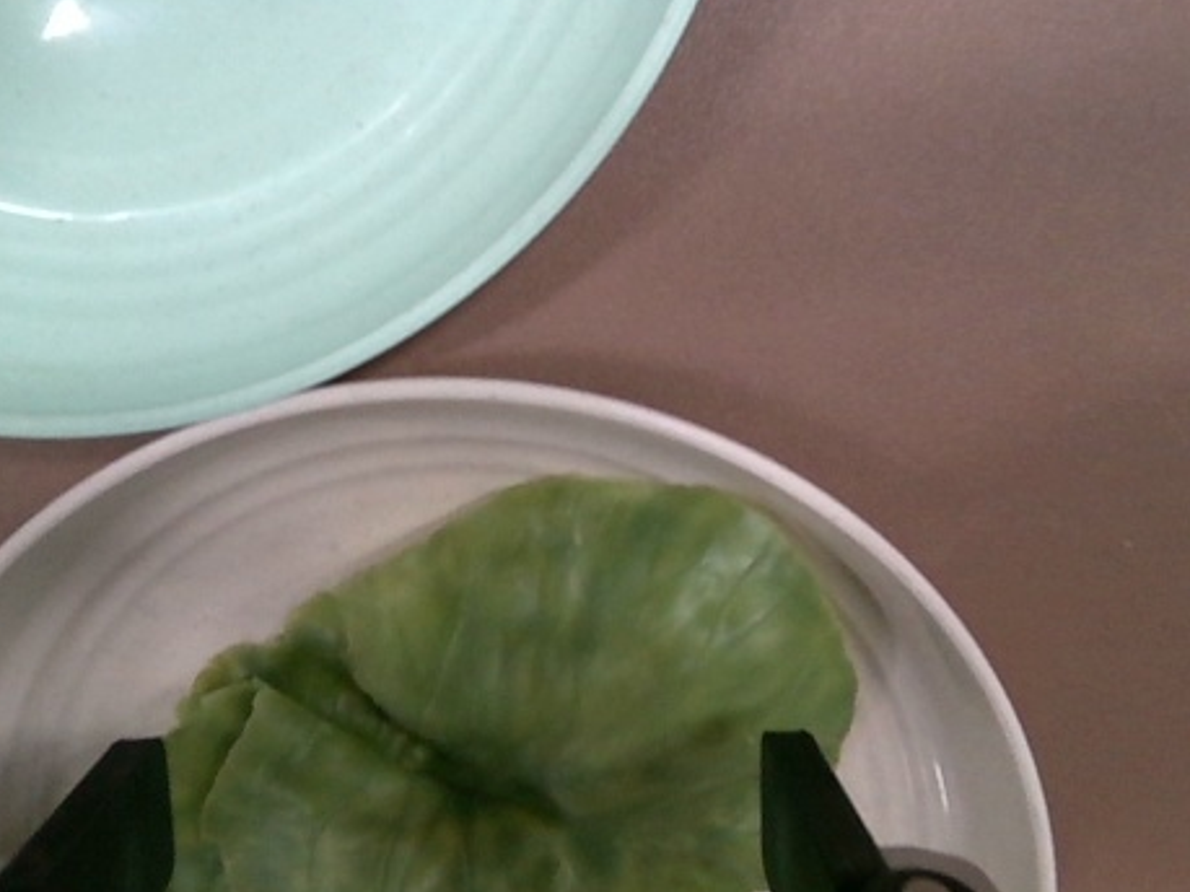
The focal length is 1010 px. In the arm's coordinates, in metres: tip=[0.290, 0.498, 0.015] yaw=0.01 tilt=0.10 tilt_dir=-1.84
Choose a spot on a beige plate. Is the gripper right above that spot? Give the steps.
Beige plate: pixel (92, 613)
Spot straight below the gripper: (469, 747)
Error right in the image ≈ -0.062 m
Error up in the image ≈ 0.023 m
Image right, in the arm's axes = (cos(yaw), sin(yaw)) = (cos(0.01), sin(0.01)) = (1.000, 0.010)
Image up, in the arm's axes = (-sin(yaw), cos(yaw)) = (-0.010, 1.000)
Move = error right × image right + error up × image up = -0.062 × (1.000, 0.010) + 0.023 × (-0.010, 1.000) = (-0.062, 0.022) m
New position = tip + move = (0.290, 0.498) + (-0.062, 0.022) = (0.228, 0.520) m
Length of the move = √((-0.062)² + 0.022²) = 0.066 m
Lined up (within 0.02 m)? 0.066 ≥ 0.02, so no
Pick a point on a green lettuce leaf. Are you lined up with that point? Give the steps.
Green lettuce leaf: pixel (530, 716)
Spot straight below the gripper: (469, 747)
Error right in the image ≈ 0.010 m
Error up in the image ≈ 0.011 m
Image right, in the arm's axes = (cos(yaw), sin(yaw)) = (cos(0.01), sin(0.01)) = (1.000, 0.010)
Image up, in the arm's axes = (-sin(yaw), cos(yaw)) = (-0.010, 1.000)
Move = error right × image right + error up × image up = 0.010 × (1.000, 0.010) + 0.011 × (-0.010, 1.000) = (0.010, 0.011) m
New position = tip + move = (0.290, 0.498) + (0.010, 0.011) = (0.300, 0.509) m
Length of the move = √(0.010² + 0.011²) = 0.015 m
Lined up (within 0.02 m)? 0.015 < 0.02, so yes
